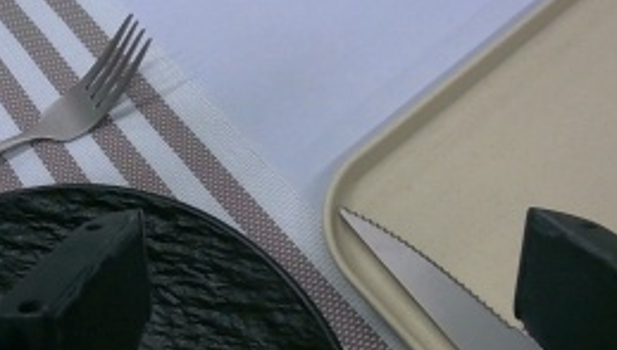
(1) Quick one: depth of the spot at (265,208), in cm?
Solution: 20.3 cm
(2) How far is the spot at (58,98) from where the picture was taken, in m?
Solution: 0.230 m
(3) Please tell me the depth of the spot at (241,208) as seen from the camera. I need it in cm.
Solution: 20.3 cm
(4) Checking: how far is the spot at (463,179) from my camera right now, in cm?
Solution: 20.5 cm
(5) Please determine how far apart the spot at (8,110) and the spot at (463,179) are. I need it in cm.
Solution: 19.9 cm
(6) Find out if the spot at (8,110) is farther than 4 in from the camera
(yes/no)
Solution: yes
